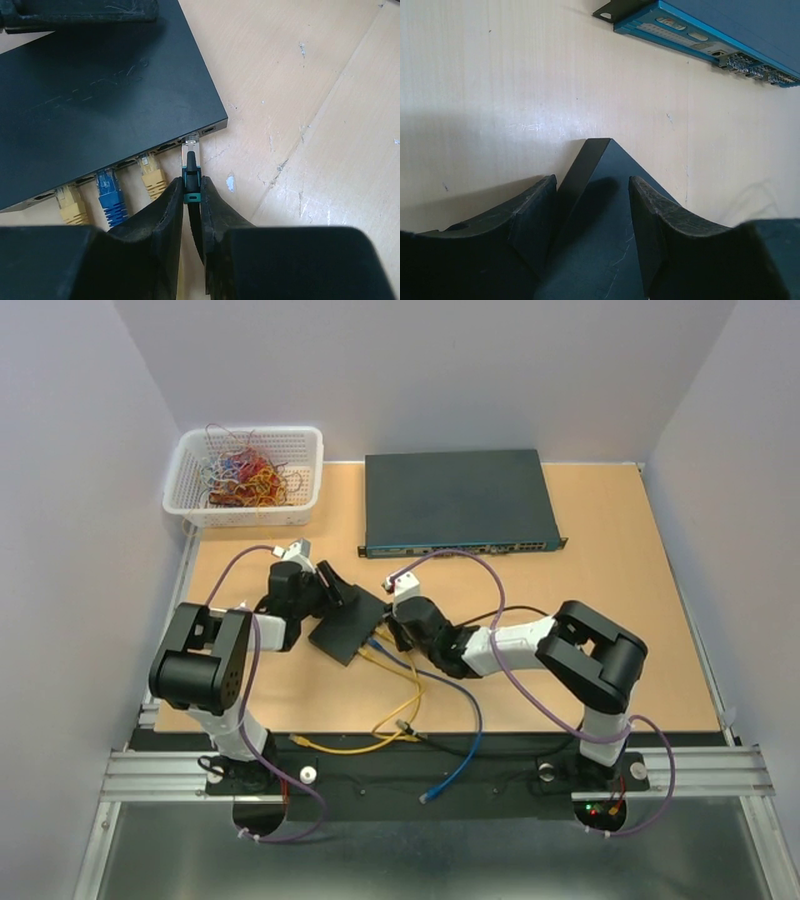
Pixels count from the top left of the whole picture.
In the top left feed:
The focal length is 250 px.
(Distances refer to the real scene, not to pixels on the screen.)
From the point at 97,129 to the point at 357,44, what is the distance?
0.190 m

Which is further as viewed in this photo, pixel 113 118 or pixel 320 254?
pixel 113 118

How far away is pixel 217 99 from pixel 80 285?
5.17 inches

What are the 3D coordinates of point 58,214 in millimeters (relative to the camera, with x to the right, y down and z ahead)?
(-100, 44, 171)

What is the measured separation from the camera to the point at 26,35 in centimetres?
19.3

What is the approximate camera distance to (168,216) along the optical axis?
0.292 ft

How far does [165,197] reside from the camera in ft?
0.358

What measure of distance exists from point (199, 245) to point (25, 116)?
0.137 m

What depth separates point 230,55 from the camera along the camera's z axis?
18.0 cm

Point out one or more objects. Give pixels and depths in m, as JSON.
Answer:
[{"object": "blue plug", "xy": [110, 193], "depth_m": 0.153}, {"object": "teal boot", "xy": [190, 168], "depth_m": 0.146}]

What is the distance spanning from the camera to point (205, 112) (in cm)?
15.0

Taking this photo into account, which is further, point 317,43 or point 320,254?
point 317,43

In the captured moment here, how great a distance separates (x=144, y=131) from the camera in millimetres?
151

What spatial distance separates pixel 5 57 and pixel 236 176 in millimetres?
174

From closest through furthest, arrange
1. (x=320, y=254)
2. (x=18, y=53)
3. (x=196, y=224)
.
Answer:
(x=320, y=254), (x=196, y=224), (x=18, y=53)

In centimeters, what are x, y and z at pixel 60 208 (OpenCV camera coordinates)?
(-8.9, 3.6, 15.5)

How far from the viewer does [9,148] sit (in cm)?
15.4

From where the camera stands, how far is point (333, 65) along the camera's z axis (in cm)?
17.4
